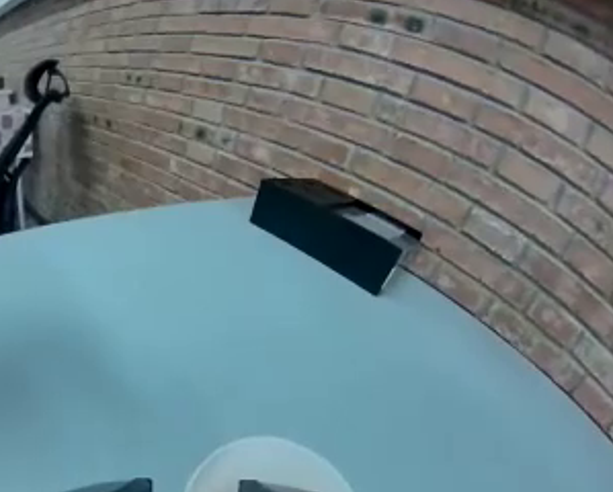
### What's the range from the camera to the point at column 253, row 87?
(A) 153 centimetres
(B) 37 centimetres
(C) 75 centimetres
C

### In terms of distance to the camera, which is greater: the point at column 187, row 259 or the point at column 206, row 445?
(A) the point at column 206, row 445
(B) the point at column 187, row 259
B

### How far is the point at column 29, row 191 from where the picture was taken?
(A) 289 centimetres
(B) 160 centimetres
B

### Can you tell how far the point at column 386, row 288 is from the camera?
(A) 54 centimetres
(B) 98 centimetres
A

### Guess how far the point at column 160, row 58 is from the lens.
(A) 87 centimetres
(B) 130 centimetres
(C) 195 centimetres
A

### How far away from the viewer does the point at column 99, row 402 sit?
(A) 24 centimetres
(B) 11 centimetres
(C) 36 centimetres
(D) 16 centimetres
D

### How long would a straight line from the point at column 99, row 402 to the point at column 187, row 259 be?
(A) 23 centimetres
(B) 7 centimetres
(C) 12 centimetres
A

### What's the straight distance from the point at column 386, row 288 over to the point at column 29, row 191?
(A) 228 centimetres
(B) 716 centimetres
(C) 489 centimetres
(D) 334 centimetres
A

